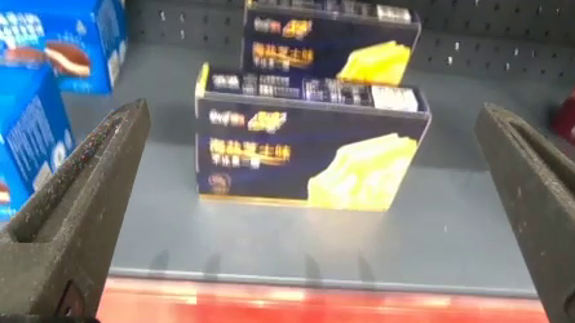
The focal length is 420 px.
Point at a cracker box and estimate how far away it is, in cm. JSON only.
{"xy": [309, 140], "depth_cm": 29.9}
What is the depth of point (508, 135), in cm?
11.2
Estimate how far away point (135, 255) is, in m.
0.295
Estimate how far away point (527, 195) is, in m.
0.101
